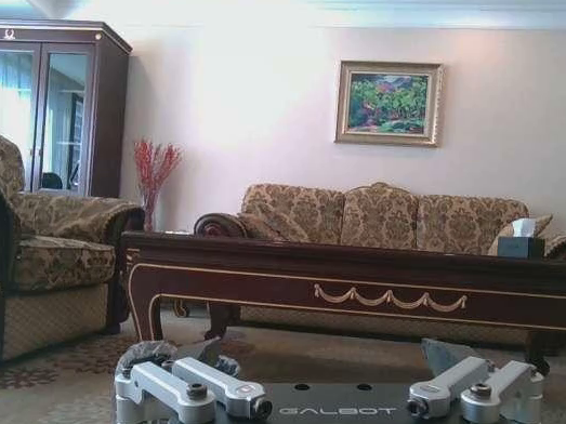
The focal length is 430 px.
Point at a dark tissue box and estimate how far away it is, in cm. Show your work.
Location: (510, 247)
Opposite edges: (498, 247), (543, 247)
Apparent size = 543 - 498 = 45 px
Physical size: about 15.8 cm
Depth = focal length * physical size / apparent size = 430 * 15.8 / 45 = 151.0 cm
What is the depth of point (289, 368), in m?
1.715
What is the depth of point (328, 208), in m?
3.062
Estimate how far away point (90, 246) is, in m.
1.743
